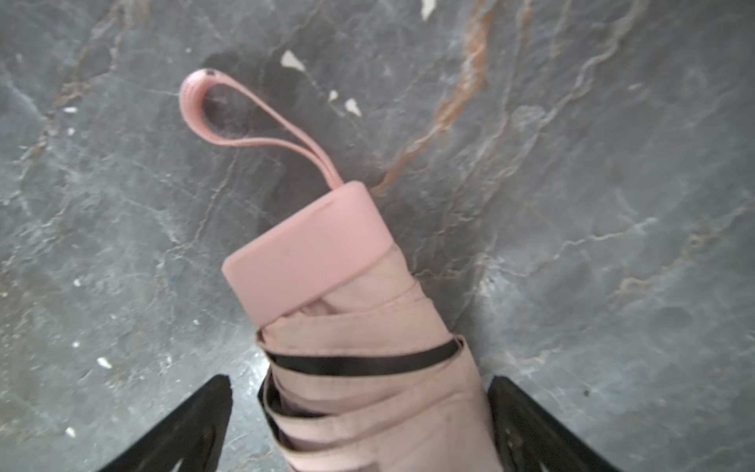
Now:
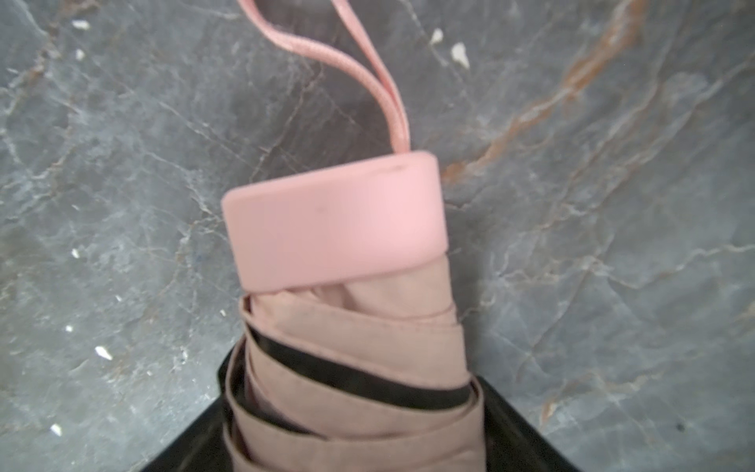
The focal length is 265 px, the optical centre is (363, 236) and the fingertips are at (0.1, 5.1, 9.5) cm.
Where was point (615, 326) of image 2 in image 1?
[514, 309]
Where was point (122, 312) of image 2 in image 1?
[117, 328]
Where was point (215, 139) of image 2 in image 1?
[176, 185]
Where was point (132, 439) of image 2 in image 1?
[132, 436]
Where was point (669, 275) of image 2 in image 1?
[548, 264]
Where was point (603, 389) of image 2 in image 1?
[515, 364]
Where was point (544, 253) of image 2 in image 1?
[444, 253]
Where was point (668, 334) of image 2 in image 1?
[558, 312]
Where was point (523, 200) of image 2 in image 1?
[420, 212]
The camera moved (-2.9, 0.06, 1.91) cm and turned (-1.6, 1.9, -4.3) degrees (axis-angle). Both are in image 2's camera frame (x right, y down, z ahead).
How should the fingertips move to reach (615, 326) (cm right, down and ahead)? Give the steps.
Match in image 1: (514, 309)
Lens distortion: small
Corrected for the turn = (514, 309) rotated by (1.6, -1.9, 4.3) degrees = (496, 310)
Disparity in x = 496 - 615 = -119 px
Pixels from centre = 496 - 363 = 133 px
Depth = (focal length * move right - pixels from centre * move ahead) / disparity = (265 * (-2.9) - 133 * 1.91) / (-119) = (-768.5 - 254.03) / (-119) = -1022.53 / (-119) = 8.6 cm
Right of the camera: about 8.2 cm
Down from the camera: about 2.7 cm
From the fingertips = (right, down, depth) - fingertips = (8.2, 2.7, 8.6) - (0.1, 5.1, 9.5) = (8.1, -2.4, -0.9) cm
If I closed now, would that point be between the fingertips? no
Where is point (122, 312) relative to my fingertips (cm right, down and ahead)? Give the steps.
Match in image 1: (117, 328)
Lens distortion: small
Corrected for the turn = (117, 328) rotated by (1.6, -1.9, 4.3) degrees = (96, 303)
Disparity in x = 96 - 122 = -26 px
Pixels from centre = 96 - 363 = -267 px
Depth = (focal length * move right - pixels from centre * move ahead) / disparity = (265 * (-2.9) - (-267) * 1.91) / (-26) = (-768.5 - (-509.97)) / (-26) = -258.53 / (-26) = 9.9 cm
Right of the camera = (x - centre x) * depth / focal length = (122 - 363) * 9.9 / 265 = -9.0 cm
Down from the camera = (y - centre y) * depth / focal length = (312 - 236) * 9.9 / 265 = 2.8 cm
From the fingertips = (right, down, depth) - fingertips = (-9.0, 2.8, 9.9) - (0.1, 5.1, 9.5) = (-9.1, -2.3, 0.4) cm
If I closed now, would that point be between the fingertips? no
